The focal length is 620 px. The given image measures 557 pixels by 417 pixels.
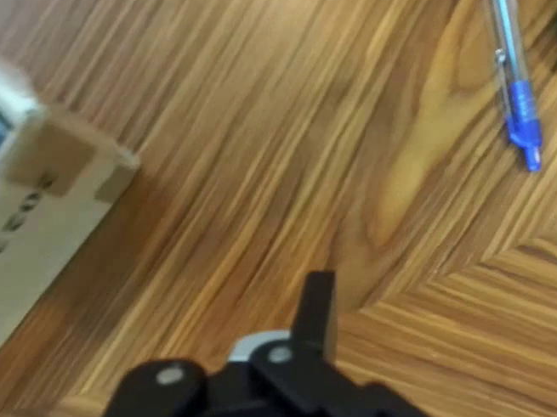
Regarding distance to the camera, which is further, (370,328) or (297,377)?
(370,328)

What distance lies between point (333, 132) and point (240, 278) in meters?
0.072

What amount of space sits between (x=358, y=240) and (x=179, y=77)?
99mm

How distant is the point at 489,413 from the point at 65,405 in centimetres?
17.2

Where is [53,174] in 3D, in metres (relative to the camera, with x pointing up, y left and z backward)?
(0.009, 0.060, -0.184)

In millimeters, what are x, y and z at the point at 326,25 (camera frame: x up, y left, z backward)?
(78, -21, -268)

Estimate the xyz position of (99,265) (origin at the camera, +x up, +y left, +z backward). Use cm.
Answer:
(-2.3, 6.9, -25.9)

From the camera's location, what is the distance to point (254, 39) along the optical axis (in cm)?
26.7

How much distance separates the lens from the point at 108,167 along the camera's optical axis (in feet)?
0.732

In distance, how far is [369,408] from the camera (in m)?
0.091

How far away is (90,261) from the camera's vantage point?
260 mm

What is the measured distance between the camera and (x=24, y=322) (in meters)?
0.258

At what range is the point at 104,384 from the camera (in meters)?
0.256

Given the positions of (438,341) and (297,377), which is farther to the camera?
(438,341)

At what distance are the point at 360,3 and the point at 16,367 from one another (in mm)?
201

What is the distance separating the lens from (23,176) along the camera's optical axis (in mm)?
168

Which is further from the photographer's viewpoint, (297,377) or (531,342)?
(531,342)

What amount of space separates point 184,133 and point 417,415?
0.637 feet

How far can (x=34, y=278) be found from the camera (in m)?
0.230

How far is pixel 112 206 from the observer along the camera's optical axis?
0.261 metres

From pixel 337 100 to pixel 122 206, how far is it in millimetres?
97
